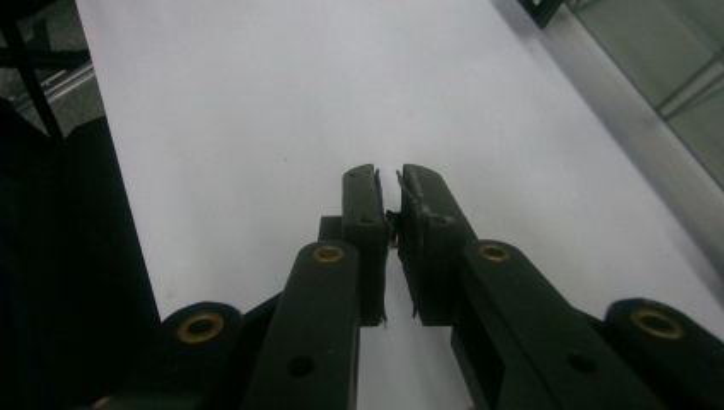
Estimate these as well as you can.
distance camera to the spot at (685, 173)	11.3 cm
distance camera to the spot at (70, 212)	25.5 cm
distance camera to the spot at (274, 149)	14.5 cm
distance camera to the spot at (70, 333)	21.9 cm
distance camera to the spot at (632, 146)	11.8 cm
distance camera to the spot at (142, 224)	15.0 cm
